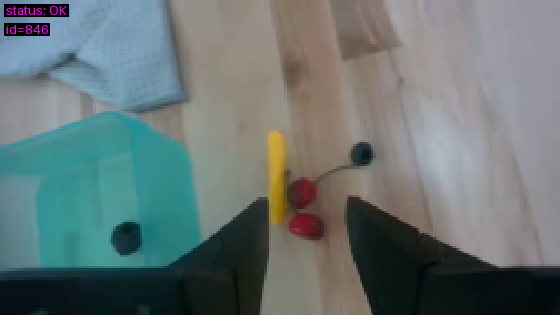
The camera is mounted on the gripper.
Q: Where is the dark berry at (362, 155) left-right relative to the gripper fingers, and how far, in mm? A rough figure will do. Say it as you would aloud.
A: Forty-three millimetres to the right.
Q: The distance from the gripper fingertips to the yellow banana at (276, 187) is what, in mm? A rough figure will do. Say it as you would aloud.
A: Eighty-seven millimetres.
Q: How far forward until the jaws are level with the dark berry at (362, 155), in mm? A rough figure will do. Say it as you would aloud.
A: Seventy-nine millimetres.
